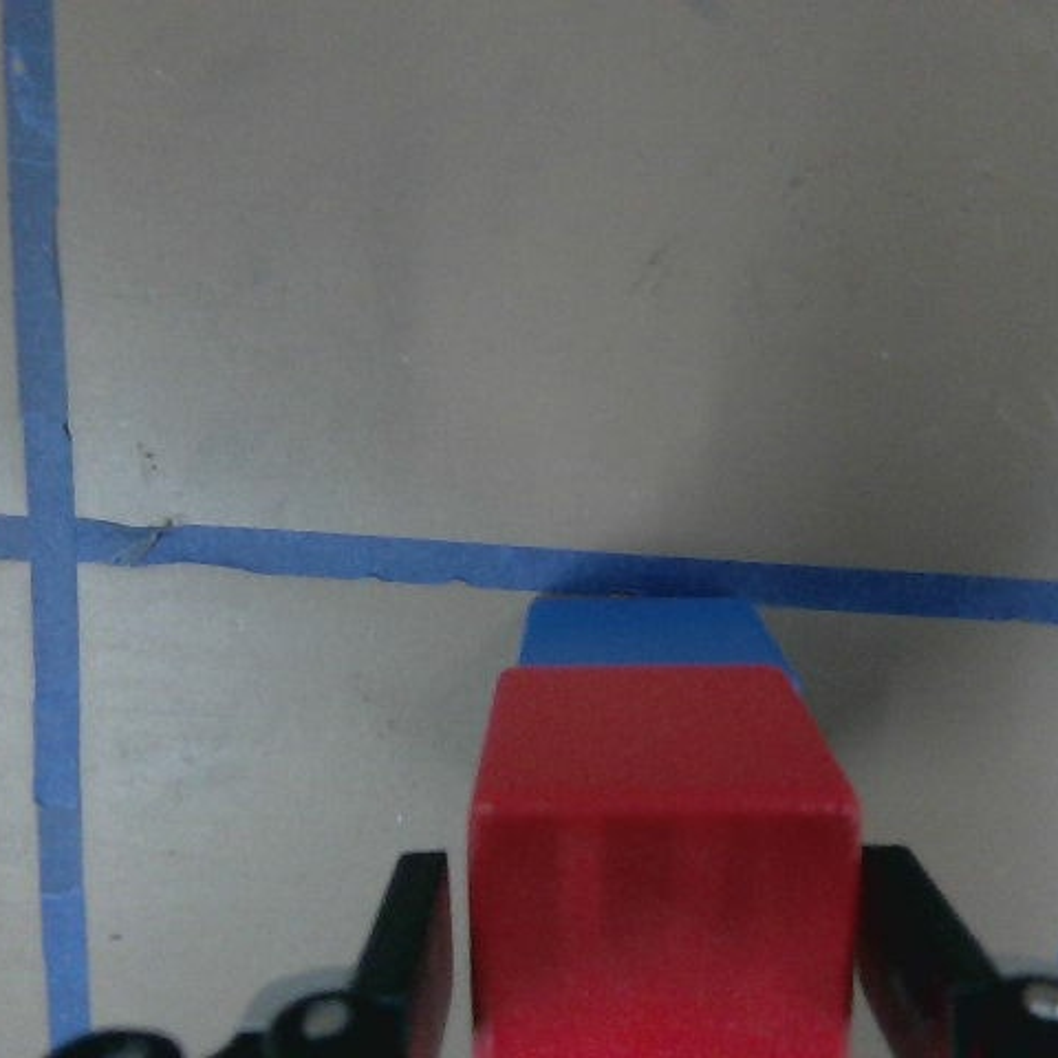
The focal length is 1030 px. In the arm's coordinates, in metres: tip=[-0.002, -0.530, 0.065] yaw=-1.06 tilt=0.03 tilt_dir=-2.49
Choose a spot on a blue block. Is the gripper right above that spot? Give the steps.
Blue block: pixel (649, 631)
Spot straight below the gripper: (650, 898)
Error right in the picture ≈ 0.003 m
Error up in the picture ≈ 0.033 m
Picture right, in the arm's axes = (cos(yaw), sin(yaw)) = (cos(-1.06), sin(-1.06)) = (0.489, -0.872)
Picture up, in the arm's axes = (-sin(yaw), cos(yaw)) = (0.872, 0.489)
Move = error right × picture right + error up × picture up = 0.003 × (0.489, -0.872) + 0.033 × (0.872, 0.489) = (0.030, 0.014) m
Goal = tip + move = (-0.002, -0.530) + (0.030, 0.014) = (0.028, -0.516) m
Distance to move = √(0.030² + 0.014²) = 0.033 m
Lined up (within 0.02 m)? 0.033 ≥ 0.02, so no
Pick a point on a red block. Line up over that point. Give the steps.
Red block: pixel (660, 884)
Spot straight below the gripper: (650, 898)
Error right in the picture ≈ -0.001 m
Error up in the picture ≈ 0.017 m
Picture right, in the arm's axes = (cos(yaw), sin(yaw)) = (cos(-1.06), sin(-1.06)) = (0.489, -0.872)
Picture up, in the arm's axes = (-sin(yaw), cos(yaw)) = (0.872, 0.489)
Move = error right × picture right + error up × picture up = -0.001 × (0.489, -0.872) + 0.017 × (0.872, 0.489) = (0.014, 0.009) m
Goal = tip + move = (-0.002, -0.530) + (0.014, 0.009) = (0.012, -0.521) m
Distance to move = √(0.014² + 0.009²) = 0.017 m
Lined up before moving (within 0.02 m)? 0.017 < 0.02, so yes
